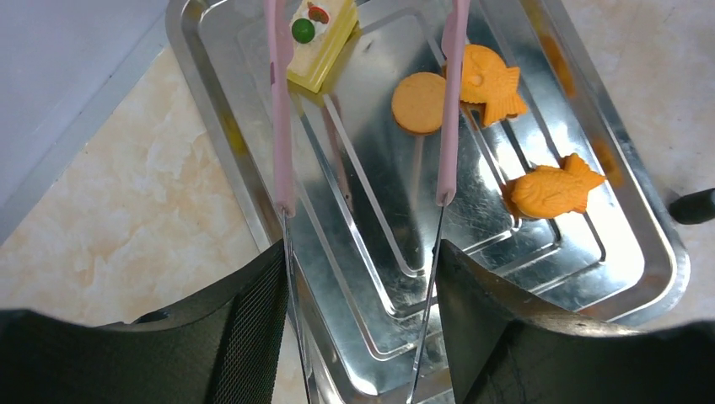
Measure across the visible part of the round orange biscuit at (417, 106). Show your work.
Physical size ≈ 4.3 cm
Edge pixels: (415, 134), (420, 72)
Apparent size = √((420 − 415)² + (134 − 72)²) = 62 px
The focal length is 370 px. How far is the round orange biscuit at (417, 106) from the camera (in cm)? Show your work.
Distance from the camera = focal length × physical size ÷ apparent size = 370 × 4.3 ÷ 62 = 25.7 cm
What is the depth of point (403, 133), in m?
0.260
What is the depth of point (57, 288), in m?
0.274
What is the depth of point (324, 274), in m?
0.259
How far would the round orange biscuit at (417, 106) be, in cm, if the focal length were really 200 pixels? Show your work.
Distance from the camera = focal length × physical size ÷ apparent size = 200 × 4.3 ÷ 62 = 13.9 cm
